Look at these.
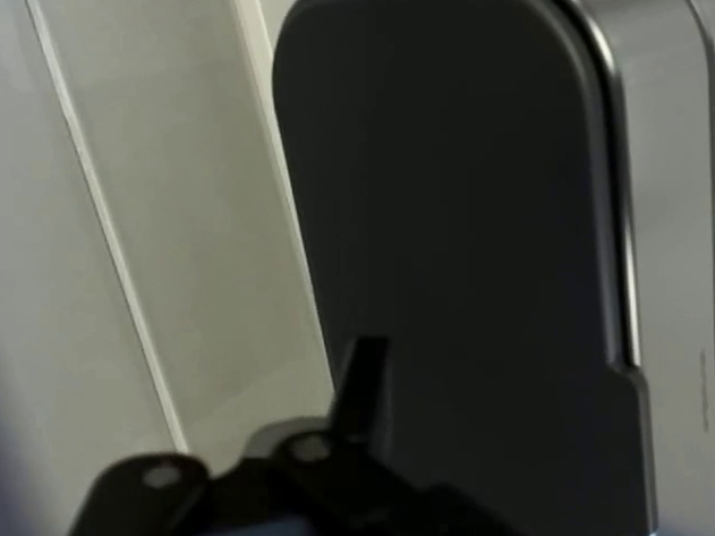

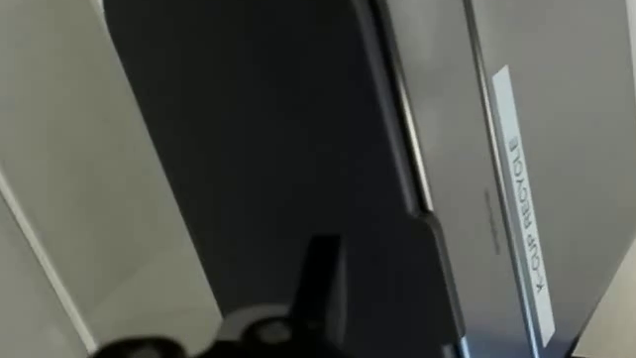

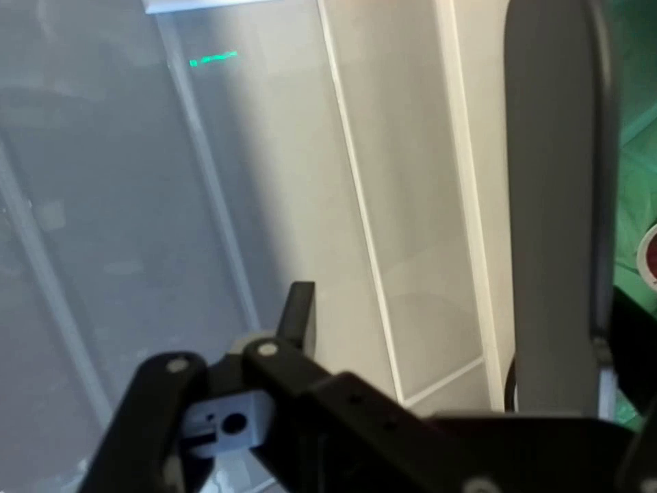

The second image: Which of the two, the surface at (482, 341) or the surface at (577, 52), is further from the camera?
the surface at (577, 52)
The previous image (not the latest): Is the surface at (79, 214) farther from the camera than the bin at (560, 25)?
yes
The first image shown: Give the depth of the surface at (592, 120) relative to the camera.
approximately 18 centimeters
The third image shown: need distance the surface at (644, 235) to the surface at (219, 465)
approximately 32 centimeters
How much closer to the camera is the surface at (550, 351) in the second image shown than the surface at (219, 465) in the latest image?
7 centimeters
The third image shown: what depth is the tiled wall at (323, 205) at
approximately 36 centimeters
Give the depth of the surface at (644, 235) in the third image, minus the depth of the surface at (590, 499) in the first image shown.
8 centimeters
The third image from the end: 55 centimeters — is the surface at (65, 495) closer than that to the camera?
yes
